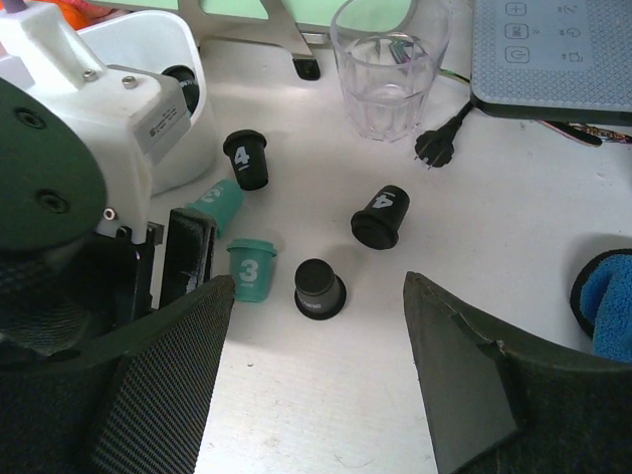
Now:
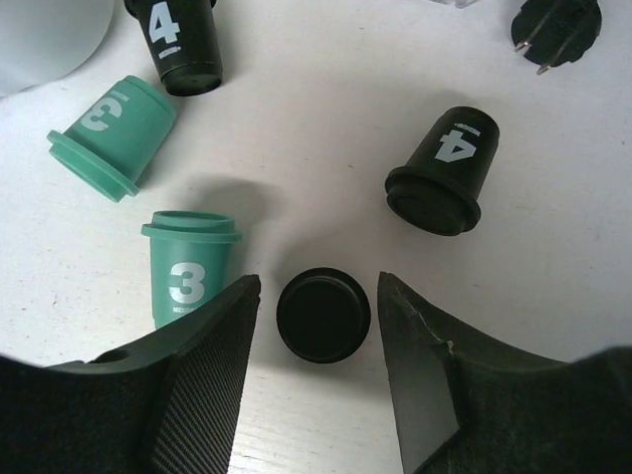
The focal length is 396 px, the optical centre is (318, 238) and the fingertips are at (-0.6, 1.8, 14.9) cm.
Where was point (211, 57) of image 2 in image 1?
[263, 170]
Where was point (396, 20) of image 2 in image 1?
[357, 150]
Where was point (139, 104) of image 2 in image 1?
[228, 191]
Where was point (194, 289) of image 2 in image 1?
[252, 274]
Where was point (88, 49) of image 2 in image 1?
[201, 171]
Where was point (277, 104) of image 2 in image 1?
[295, 192]
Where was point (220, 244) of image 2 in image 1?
[266, 252]
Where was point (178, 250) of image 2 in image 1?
[245, 254]
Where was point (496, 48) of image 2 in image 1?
[408, 160]
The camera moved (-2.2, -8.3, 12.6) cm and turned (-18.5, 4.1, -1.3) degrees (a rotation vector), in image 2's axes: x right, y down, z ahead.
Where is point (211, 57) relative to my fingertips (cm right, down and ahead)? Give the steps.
In image 1: (263, 170)
Lens distortion: small
Without the rotation = (263, 170) rotated by (18.5, -4.1, 1.3) degrees = (228, 21)
Shift in y = 21 - 57 = -36 px
Pixels from centre = 21 - 238 = -217 px
Depth = (focal length × move down - pixels from centre × move ahead) / shift = (396 × (-8.3) - (-217) × 12.6) / (-36) = (-3286.8 - (-2734.2)) / (-36) = -552.6 / (-36) = 15.4 cm
Right of the camera = (x - centre x) × depth / focal length = (211 - 318) × 15.4 / 396 = -4.2 cm
Down from the camera = (y - centre y) × depth / focal length = (57 - 238) × 15.4 / 396 = -7.0 cm
Offset = (right, down, depth) - fingertips = (-4.2, -7.0, 15.4) - (-0.6, 1.8, 14.9) = (-3.6, -8.8, 0.5) cm
Between the fingers? no
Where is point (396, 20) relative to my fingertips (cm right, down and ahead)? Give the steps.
In image 1: (357, 150)
Lens distortion: small
Without the rotation = (357, 150) rotated by (18.5, -4.1, 1.3) degrees = (336, 1)
Shift in x = 336 - 396 = -60 px
Pixels from centre = 336 - 318 = 18 px
Depth = (focal length × move right - pixels from centre × move ahead) / shift = (396 × (-2.2) - 18 × 12.6) / (-60) = (-871.2 - 226.8) / (-60) = -1098 / (-60) = 18.3 cm
Right of the camera = (x - centre x) × depth / focal length = (396 - 318) × 18.3 / 396 = 3.6 cm
Down from the camera = (y - centre y) × depth / focal length = (20 - 238) × 18.3 / 396 = -10.1 cm
Offset = (right, down, depth) - fingertips = (3.6, -10.1, 18.3) - (-0.6, 1.8, 14.9) = (4.2, -11.9, 3.4) cm
Between the fingers? no
